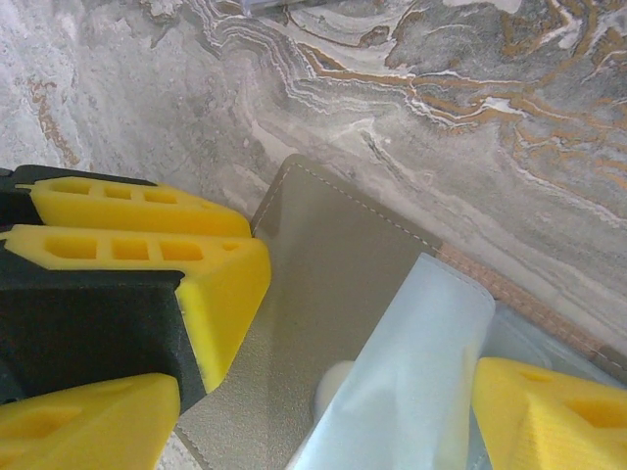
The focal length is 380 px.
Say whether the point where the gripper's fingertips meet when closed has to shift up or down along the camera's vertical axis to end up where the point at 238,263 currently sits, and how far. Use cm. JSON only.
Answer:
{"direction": "up", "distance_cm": 2.8}

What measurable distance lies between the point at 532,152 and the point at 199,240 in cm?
9.1

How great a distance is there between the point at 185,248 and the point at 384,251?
5.7 cm

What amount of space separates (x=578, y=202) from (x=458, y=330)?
0.145 feet

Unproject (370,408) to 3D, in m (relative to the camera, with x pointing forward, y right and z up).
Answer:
(0.110, 0.016, -0.050)

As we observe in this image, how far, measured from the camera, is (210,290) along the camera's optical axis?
8.9 cm

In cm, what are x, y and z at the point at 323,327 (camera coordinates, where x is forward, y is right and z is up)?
(12.2, 0.3, -2.9)

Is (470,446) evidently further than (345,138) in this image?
No

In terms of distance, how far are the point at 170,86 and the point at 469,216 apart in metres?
0.13

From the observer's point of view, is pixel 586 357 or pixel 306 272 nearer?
pixel 586 357

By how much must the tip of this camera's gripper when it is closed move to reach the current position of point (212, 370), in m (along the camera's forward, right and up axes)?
(0.002, -0.027, 0.002)

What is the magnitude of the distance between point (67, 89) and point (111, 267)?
16.3cm

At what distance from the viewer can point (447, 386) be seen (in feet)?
0.34

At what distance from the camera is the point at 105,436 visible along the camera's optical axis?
70mm

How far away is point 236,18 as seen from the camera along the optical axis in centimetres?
14.8

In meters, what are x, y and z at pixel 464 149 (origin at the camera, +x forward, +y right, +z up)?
(0.108, 0.042, 0.024)

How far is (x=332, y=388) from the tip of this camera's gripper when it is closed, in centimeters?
2.8

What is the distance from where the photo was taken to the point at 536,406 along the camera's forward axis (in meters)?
0.07

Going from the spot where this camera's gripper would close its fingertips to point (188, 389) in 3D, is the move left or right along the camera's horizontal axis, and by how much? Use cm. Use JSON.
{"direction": "left", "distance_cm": 3.2}

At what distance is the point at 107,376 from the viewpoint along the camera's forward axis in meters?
0.08

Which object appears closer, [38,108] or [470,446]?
[470,446]

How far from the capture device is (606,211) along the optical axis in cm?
9.2

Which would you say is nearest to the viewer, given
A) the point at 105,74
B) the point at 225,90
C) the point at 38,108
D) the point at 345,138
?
the point at 345,138

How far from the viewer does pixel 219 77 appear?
0.15 metres

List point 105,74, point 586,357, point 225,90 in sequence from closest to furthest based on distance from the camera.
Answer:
point 586,357 → point 225,90 → point 105,74

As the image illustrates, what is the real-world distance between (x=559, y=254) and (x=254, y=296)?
0.08 meters

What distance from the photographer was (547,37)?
101mm
